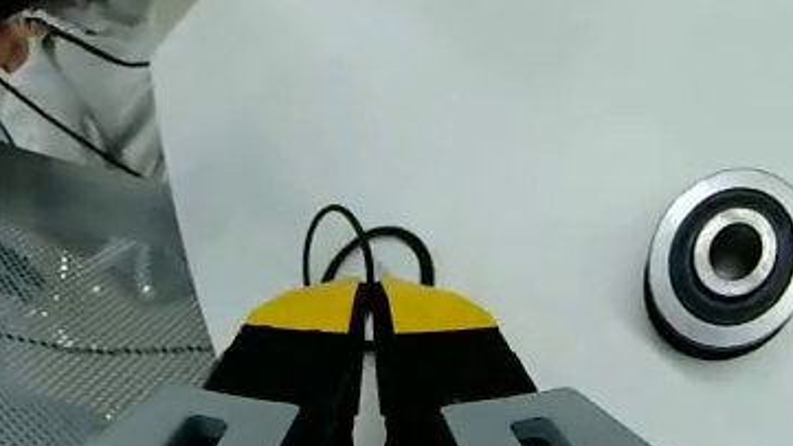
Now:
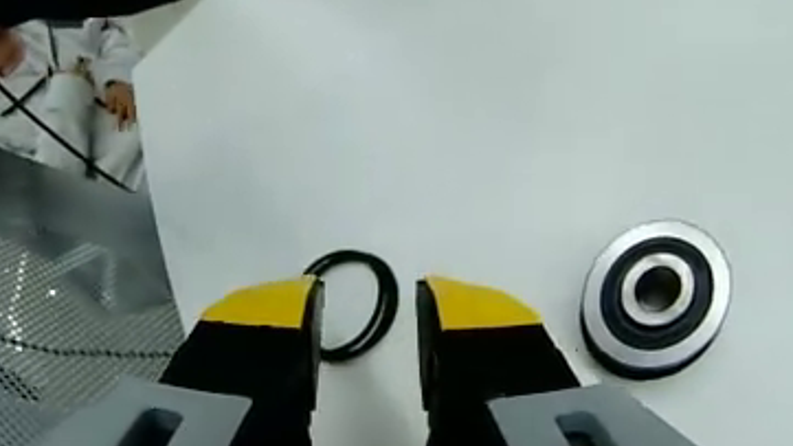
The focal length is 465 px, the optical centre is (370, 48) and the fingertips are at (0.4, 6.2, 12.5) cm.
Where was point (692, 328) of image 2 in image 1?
[776, 297]
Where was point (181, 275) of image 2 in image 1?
[199, 263]
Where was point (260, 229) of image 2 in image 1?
[283, 209]
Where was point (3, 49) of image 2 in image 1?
[5, 44]
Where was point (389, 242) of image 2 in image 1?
[423, 215]
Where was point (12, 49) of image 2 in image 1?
[14, 43]
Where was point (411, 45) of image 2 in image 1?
[431, 2]
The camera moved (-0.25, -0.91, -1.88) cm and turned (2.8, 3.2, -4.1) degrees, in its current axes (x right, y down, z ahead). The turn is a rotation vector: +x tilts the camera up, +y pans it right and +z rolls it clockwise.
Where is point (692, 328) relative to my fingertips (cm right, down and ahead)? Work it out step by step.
Match in image 1: (776, 297)
Lens distortion: too large to triangulate
Depth ~ 7.8 cm
Right of the camera ~ 8.0 cm
Down from the camera ~ 7.0 cm
Offset = (right, down, depth) - fingertips = (8.0, 7.0, 7.8) - (0.4, 6.2, 12.5) = (7.6, 0.8, -4.7) cm
If I closed now, would that point be between the fingertips? no
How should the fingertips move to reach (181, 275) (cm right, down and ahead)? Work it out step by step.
Match in image 1: (199, 263)
Lens distortion: too large to triangulate
Depth ~ 21.2 cm
Right of the camera ~ -10.1 cm
Down from the camera ~ 12.1 cm
Offset = (right, down, depth) - fingertips = (-10.1, 12.1, 21.2) - (0.4, 6.2, 12.5) = (-10.5, 5.9, 8.7) cm
If I closed now, would that point be between the fingertips? no
